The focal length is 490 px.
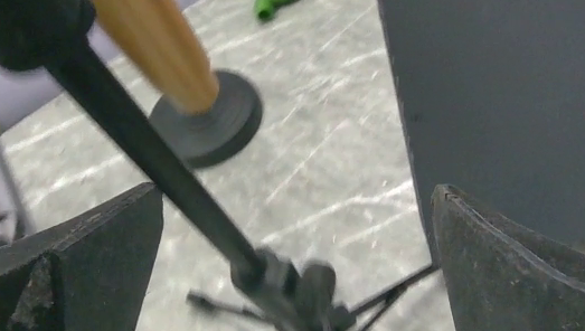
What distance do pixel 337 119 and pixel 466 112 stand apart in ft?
0.60

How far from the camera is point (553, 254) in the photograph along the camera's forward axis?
0.09 meters

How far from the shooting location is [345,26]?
0.48 m

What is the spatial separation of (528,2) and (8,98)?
21.96 inches

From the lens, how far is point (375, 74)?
17.05 inches

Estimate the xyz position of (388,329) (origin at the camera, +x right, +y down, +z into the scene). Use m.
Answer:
(0.061, 0.103, 0.310)

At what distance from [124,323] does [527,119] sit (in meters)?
0.21

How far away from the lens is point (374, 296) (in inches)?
11.83

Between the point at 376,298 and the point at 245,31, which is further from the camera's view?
the point at 245,31

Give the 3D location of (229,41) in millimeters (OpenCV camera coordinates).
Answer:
(-67, -133, 516)

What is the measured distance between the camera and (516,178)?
0.26 metres

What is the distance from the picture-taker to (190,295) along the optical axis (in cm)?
35.5

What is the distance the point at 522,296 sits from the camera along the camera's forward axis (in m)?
0.08

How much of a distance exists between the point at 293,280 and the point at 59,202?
345 millimetres

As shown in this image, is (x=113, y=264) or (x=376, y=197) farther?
(x=376, y=197)

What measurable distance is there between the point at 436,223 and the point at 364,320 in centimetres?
18.8

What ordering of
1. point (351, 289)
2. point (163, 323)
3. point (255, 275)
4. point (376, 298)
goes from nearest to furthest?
point (255, 275) → point (376, 298) → point (351, 289) → point (163, 323)

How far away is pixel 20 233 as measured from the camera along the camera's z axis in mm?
435

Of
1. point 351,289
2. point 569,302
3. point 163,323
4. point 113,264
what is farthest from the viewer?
point 163,323

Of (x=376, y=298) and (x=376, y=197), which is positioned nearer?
(x=376, y=298)

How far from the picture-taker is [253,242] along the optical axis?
14.69 inches

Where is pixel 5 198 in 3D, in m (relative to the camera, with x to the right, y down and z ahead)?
(-0.271, 0.030, 0.471)
